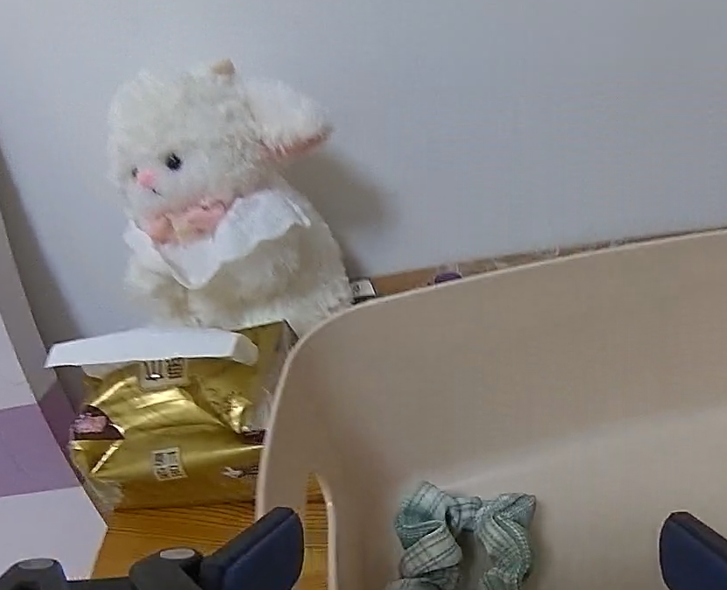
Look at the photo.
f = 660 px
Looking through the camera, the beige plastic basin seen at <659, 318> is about 11.8 in away.
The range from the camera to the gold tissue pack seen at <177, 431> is 14.5 in.
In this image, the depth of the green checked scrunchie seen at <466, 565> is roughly 10.8 in.
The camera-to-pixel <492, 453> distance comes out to 13.2 in.
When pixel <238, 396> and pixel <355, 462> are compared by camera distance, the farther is pixel <238, 396>.
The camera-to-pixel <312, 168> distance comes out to 20.6 in.
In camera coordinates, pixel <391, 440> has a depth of 12.8 in.
